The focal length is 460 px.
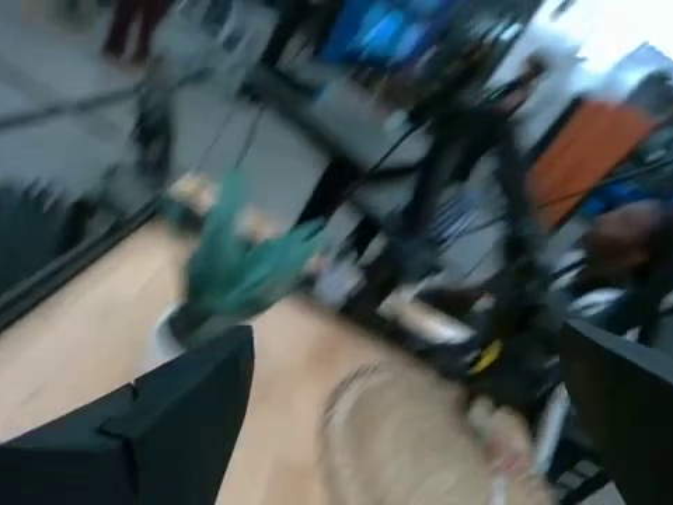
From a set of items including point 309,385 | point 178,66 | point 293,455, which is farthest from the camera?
point 178,66

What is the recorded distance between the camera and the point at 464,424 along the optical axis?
68.6cm

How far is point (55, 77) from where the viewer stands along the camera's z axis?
8.726 feet

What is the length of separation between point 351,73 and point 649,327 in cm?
103.9

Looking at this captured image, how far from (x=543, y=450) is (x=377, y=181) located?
62.8cm

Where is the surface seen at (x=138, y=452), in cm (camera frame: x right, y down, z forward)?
(-2.7, 2.7, 6.2)

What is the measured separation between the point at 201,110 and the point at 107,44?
0.81 metres

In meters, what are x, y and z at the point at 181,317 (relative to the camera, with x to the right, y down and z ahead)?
(-0.156, 0.066, 0.468)

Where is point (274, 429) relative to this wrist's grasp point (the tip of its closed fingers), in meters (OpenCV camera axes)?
(-0.087, 0.182, 0.411)

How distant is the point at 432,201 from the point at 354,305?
0.704ft

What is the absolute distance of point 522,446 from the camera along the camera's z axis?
0.71 meters

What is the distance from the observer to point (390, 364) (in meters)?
0.71

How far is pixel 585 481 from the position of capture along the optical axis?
825 millimetres

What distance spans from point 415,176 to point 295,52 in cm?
61.6

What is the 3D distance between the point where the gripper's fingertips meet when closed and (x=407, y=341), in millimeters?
675

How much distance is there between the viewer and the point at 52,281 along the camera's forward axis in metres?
0.51

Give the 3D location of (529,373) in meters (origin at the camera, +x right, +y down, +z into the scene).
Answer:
(0.247, 0.155, 0.564)

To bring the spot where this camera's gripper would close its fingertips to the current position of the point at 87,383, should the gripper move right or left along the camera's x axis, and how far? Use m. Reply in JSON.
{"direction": "left", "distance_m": 0.261}

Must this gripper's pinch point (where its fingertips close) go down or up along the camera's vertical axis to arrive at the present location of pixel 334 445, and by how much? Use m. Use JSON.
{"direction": "down", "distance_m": 0.211}

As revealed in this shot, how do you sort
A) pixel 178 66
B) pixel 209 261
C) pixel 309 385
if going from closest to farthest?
1. pixel 209 261
2. pixel 309 385
3. pixel 178 66

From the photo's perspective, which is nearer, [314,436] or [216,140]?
[314,436]

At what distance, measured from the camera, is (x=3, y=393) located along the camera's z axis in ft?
1.35

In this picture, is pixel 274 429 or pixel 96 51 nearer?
pixel 274 429

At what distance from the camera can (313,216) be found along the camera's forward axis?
1165mm

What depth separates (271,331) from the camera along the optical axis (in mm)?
645

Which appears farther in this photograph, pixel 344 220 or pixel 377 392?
pixel 344 220

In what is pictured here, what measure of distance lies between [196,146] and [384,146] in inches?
77.13
